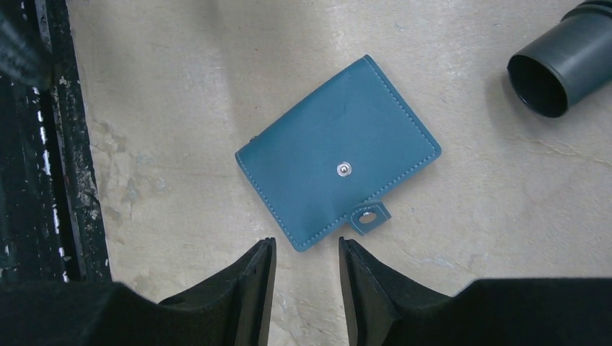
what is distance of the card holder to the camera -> 18.7 cm
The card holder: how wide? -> 10.2 cm
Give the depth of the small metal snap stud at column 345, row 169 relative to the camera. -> 18.7 cm
